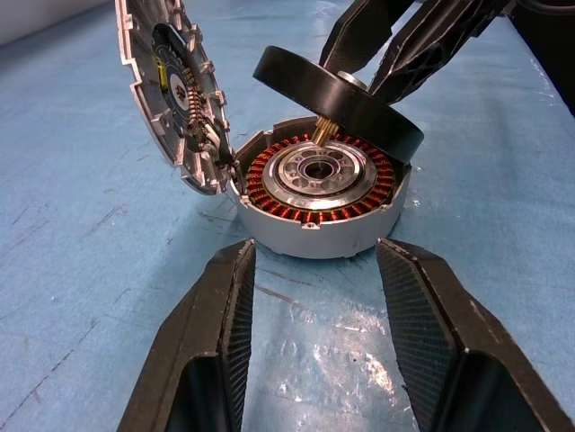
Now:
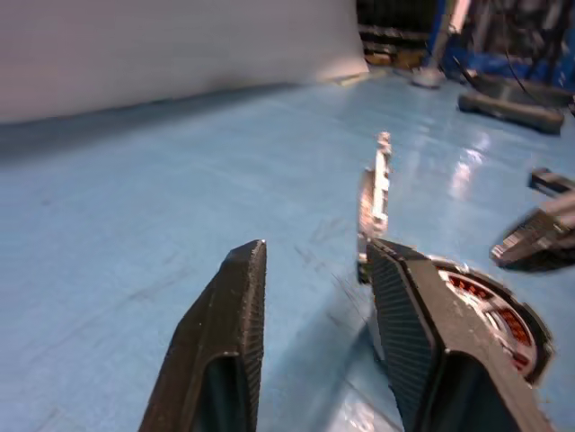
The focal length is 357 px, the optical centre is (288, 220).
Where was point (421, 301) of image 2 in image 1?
on the gripper
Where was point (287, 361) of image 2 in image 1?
[157, 272]
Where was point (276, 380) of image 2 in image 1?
[146, 294]
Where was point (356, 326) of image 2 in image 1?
[230, 215]
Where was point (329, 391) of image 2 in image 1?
hidden
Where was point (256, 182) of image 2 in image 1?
[116, 105]
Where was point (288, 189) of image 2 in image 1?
hidden
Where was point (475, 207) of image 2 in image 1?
hidden
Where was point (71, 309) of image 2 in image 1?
out of view
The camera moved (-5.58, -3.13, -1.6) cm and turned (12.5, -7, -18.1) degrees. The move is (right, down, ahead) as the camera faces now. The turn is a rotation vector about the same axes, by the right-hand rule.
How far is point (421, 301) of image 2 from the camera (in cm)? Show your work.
In image 1: it moves with the camera, so can't triangulate
Estimated depth ≈ 6.9 cm
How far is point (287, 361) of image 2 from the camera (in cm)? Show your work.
In image 1: (157, 272)
Lens distortion: small
With the camera's turn undone = (157, 272) rotated by (-12.5, 7, 18.1) degrees = (178, 313)
Parallax in x = 178 - 287 = -109 px
Pixels from centre = 178 - 288 = -110 px
Depth = (focal length × move right - pixels from centre × move ahead) / parallax = (357 × (-5.58) - (-110) × (-1.6)) / (-109) = (-1992.06 - 176) / (-109) = -2168.06 / (-109) = 19.9 cm
